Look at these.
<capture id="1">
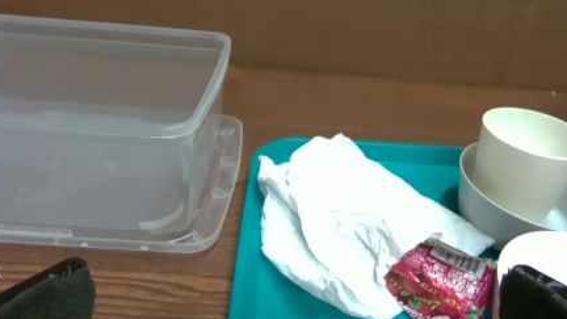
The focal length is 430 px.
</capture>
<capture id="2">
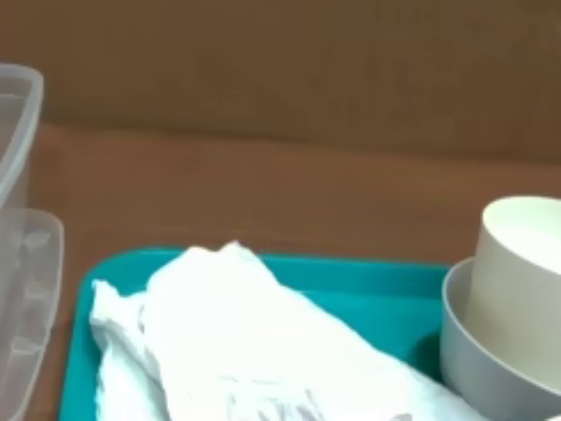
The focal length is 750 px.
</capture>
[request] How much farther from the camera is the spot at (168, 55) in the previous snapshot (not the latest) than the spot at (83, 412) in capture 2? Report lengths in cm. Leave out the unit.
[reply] 10.1
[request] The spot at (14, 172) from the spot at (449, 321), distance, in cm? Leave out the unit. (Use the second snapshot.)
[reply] 20.5
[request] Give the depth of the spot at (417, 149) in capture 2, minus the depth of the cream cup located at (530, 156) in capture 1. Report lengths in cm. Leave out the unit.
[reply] 36.7
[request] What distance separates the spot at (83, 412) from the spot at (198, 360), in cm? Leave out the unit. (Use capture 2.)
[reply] 5.4
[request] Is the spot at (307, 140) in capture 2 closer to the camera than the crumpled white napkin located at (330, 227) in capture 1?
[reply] no
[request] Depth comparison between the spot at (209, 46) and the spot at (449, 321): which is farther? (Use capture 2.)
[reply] spot at (209, 46)
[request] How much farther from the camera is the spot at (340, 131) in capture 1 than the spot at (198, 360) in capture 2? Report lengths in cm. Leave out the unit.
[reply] 15.2
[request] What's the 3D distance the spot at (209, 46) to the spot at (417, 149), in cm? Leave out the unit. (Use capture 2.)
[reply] 19.8
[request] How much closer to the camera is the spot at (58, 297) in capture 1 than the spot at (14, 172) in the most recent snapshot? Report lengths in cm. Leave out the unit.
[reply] 20.2
